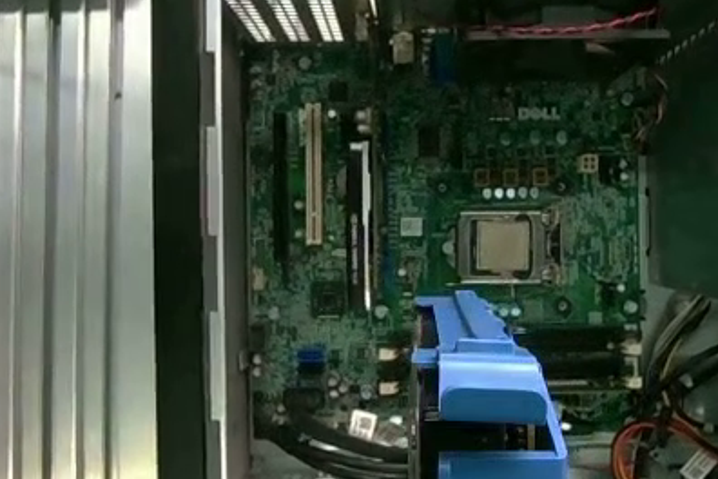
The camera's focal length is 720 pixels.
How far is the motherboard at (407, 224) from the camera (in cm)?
44.9
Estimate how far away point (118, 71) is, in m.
0.457
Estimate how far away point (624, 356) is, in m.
0.441
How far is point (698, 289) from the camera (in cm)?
38.3
